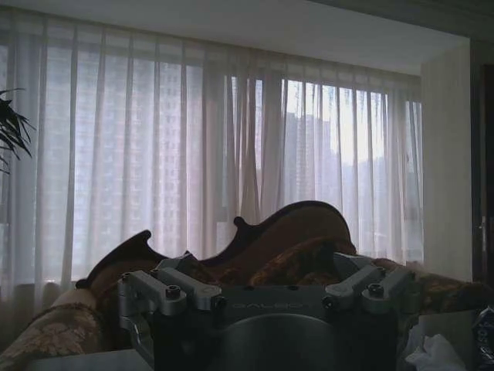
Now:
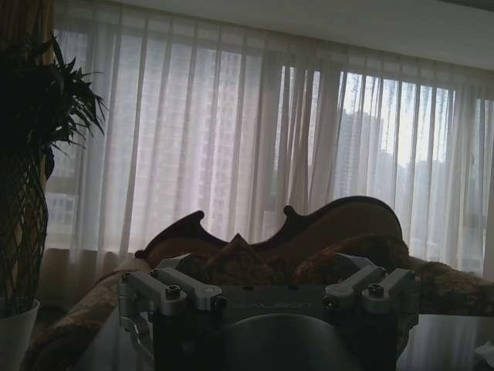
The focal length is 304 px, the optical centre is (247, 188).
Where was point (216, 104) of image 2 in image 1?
[158, 116]
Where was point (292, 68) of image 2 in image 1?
[233, 78]
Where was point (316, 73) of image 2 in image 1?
[258, 81]
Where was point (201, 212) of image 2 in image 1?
[148, 232]
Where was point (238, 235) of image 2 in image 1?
[187, 252]
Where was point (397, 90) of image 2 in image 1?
[336, 96]
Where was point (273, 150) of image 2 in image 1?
[221, 160]
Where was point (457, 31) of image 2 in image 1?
[382, 41]
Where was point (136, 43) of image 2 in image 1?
[65, 56]
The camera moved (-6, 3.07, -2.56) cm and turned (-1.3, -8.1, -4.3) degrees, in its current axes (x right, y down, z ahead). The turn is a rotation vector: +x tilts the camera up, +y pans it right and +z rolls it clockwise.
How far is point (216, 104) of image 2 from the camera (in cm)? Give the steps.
In image 1: (158, 116)
Lens distortion: small
Corrected for the turn = (158, 116) rotated by (1.3, 8.1, 4.3) degrees = (208, 106)
Parallax in x = 208 − 216 = -8 px, too small to triangulate
Estimated depth ≈ 237.6 cm
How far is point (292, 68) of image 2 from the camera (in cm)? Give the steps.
In image 1: (233, 78)
Lens distortion: small
Corrected for the turn = (233, 78) rotated by (1.3, 8.1, 4.3) degrees = (285, 70)
Parallax in x = 285 − 292 = -7 px, too small to triangulate
Estimated depth ≈ 247.5 cm
